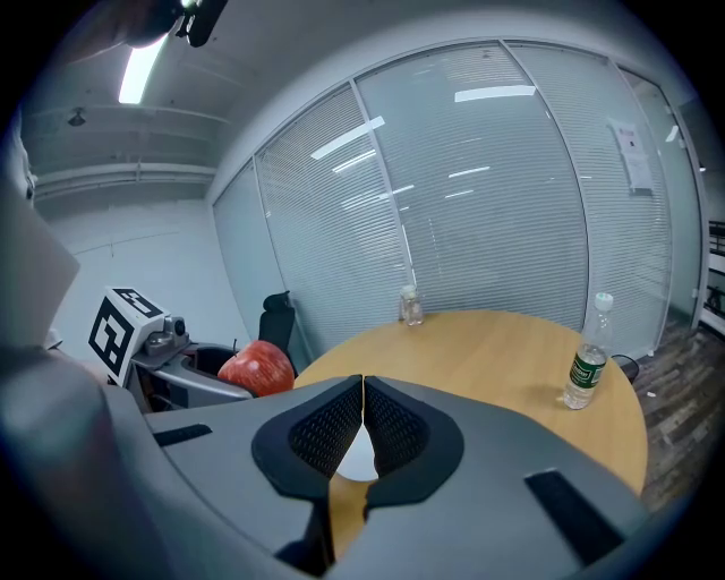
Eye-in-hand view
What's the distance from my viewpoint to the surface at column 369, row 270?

1.004 metres

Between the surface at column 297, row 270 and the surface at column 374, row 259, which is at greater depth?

The surface at column 297, row 270

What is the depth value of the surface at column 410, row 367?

0.470 metres

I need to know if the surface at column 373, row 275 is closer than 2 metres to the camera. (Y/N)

Y

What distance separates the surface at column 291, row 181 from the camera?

1.061 metres

